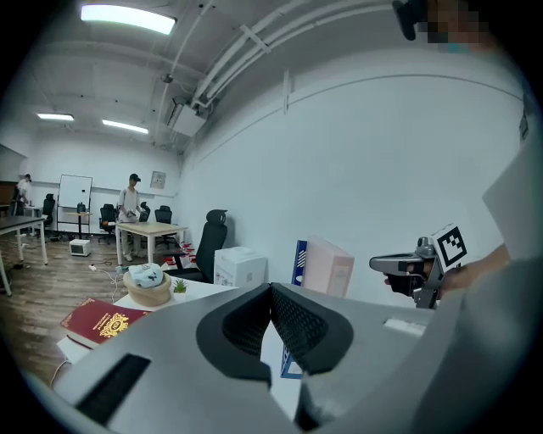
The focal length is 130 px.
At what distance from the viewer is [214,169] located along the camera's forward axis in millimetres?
1827

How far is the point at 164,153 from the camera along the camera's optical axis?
3.468 meters

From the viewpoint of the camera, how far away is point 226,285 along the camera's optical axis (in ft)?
2.683

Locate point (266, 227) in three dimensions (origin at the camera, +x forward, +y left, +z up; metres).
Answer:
(1.020, 0.039, -0.079)

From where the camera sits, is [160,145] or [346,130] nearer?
[346,130]

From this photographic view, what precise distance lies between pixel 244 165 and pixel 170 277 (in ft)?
3.914

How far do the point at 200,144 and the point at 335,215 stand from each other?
11.002ft

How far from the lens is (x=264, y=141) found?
44.08 inches

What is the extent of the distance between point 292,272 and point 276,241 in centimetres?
25.5

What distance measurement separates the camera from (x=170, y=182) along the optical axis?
3.838 metres

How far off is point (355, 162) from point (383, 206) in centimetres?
28.5

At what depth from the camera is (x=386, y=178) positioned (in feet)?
1.671

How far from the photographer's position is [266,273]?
3.225ft

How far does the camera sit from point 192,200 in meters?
2.516

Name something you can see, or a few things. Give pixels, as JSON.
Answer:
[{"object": "folder", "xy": [330, 266]}]

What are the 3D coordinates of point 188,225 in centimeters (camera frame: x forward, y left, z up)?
(254.4, 182.9, -16.1)

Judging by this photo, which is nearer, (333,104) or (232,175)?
(333,104)

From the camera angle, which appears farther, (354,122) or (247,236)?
(247,236)
